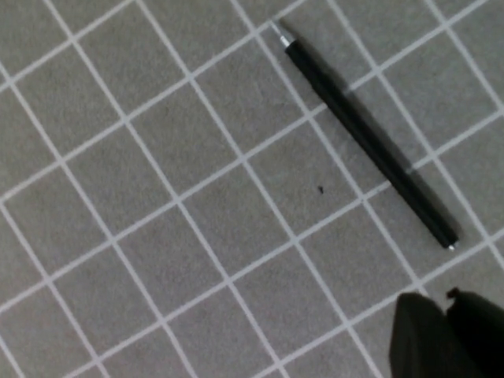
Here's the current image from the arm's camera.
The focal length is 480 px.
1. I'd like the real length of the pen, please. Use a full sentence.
A ruler laid along the pen would read about 5.9 inches.
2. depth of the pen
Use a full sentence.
The depth at the pen is 9.9 inches.
